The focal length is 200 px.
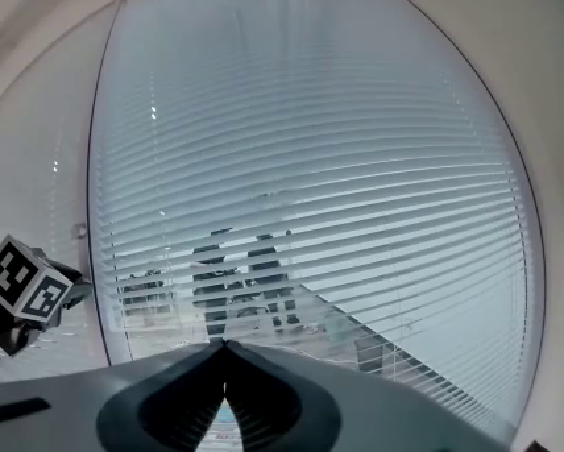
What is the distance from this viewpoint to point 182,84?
0.34 meters

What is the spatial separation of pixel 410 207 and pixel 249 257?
0.927 ft

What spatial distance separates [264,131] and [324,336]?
34.8cm

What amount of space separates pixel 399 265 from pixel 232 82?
17.76 inches

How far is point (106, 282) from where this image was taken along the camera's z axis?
0.26 meters

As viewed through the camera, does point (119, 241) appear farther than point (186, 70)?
No

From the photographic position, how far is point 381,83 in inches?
14.86

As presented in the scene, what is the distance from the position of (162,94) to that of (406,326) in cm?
63.8

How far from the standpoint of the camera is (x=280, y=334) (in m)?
0.28

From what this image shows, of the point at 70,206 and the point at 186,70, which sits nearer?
the point at 70,206

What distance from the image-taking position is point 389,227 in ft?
1.06

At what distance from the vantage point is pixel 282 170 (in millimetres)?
323

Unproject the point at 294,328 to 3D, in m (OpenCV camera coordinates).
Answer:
(0.024, 0.151, 0.279)

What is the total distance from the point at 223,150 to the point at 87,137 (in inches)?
13.54

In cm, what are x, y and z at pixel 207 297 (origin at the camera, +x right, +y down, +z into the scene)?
(-11.1, 11.0, 27.7)

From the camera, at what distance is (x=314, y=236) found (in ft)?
1.01

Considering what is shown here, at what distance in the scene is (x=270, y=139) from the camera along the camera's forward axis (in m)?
0.33

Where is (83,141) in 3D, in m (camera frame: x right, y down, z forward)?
(-0.441, -0.214, 0.299)

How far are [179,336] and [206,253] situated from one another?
14.6cm

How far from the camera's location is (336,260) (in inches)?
11.95

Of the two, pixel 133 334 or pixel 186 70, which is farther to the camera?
pixel 186 70
